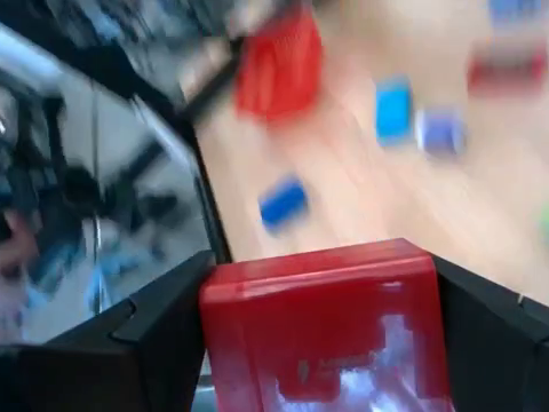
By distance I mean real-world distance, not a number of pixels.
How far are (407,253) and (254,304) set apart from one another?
37mm

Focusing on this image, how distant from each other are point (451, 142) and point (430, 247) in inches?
4.09

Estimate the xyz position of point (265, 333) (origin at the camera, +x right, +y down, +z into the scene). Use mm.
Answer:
(-2, 28, 82)

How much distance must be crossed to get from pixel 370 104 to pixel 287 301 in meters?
0.402

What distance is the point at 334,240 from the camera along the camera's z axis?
1.318 feet

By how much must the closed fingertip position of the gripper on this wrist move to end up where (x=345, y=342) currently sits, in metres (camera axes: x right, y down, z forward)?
(0.002, 0.012, -0.027)

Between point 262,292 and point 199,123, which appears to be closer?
point 262,292

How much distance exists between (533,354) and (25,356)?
7.1 centimetres

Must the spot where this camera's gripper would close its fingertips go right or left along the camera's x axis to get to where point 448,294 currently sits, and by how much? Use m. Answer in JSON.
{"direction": "right", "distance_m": 0.026}

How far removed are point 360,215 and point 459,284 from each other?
1.041 feet

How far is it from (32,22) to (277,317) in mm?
619

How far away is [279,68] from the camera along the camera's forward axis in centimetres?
51.0

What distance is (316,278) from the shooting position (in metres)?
0.081

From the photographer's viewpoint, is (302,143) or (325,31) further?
(325,31)

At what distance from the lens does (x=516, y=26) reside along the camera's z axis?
35.6 centimetres

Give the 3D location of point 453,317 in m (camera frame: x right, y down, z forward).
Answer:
(0.040, 0.025, 0.082)

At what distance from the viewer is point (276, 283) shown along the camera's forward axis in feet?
0.269

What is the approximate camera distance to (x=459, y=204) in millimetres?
330

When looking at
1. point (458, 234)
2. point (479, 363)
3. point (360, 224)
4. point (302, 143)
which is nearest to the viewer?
point (479, 363)

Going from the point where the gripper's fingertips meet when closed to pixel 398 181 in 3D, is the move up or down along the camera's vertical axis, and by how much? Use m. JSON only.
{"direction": "up", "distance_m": 0.044}

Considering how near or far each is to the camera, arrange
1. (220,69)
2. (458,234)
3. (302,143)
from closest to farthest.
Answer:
(458,234) < (302,143) < (220,69)

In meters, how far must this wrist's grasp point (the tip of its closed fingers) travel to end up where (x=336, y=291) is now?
0.029

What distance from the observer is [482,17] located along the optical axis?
1.262ft

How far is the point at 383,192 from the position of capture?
1.261 ft

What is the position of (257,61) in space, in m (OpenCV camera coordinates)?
(-0.024, -0.210, 0.539)

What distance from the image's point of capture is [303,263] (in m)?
0.093

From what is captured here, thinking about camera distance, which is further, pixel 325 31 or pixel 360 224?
pixel 325 31
